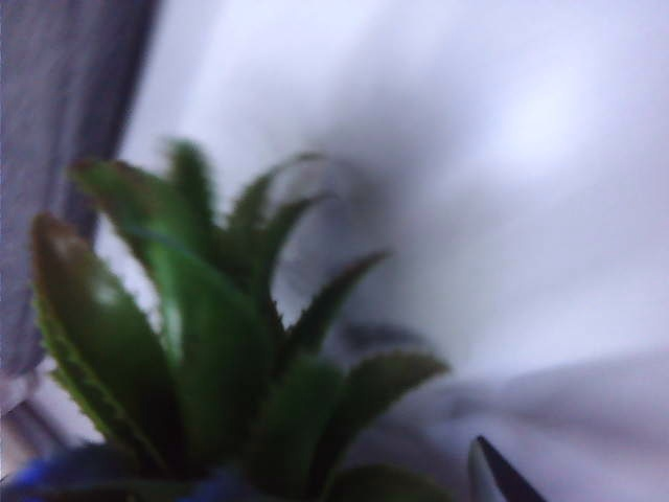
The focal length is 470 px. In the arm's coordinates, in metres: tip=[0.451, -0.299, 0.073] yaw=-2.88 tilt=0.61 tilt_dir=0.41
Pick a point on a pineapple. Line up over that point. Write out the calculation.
Pineapple: pixel (220, 407)
Where the gripper would land: (391, 337)
Offset right in the picture ≈ -0.006 m
Offset up in the picture ≈ 0.018 m, ignoring height (the point only appears below the landing spot because of the viewpoint)
Picture right, in the arm's axes = (cos(yaw), sin(yaw)) = (cos(-2.88), sin(-2.88)) = (-0.966, -0.259)
Picture up, in the arm's axes = (-sin(yaw), cos(yaw)) = (0.259, -0.966)
Move = offset right * picture right + offset up * picture up = -0.006 * (-0.966, -0.259) + 0.018 * (0.259, -0.966) = (0.010, -0.016) m
Target = tip + move = (0.451, -0.299) + (0.010, -0.016) = (0.461, -0.315) m
Length of the move = sqrt(0.010^2 + (-0.016)^2) = 0.019 m
Lined up to begin with (within 0.02 m)? 0.019 < 0.02, so yes
